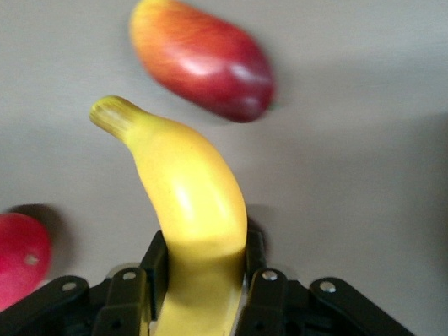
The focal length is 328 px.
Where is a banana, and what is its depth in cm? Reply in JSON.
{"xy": [183, 184], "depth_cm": 13.7}
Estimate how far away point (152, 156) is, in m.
0.142
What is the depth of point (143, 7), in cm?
22.9
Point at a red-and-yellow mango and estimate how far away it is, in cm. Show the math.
Pixel: (200, 57)
Endpoints: (129, 22), (273, 94)
Apparent size = √((273 - 129)² + (94 - 22)²) = 161 px
True size ≈ 11.5 cm
Depth = focal length × true size / apparent size = 328 × 11.5 / 161 = 23.4 cm
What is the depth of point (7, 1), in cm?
27.3
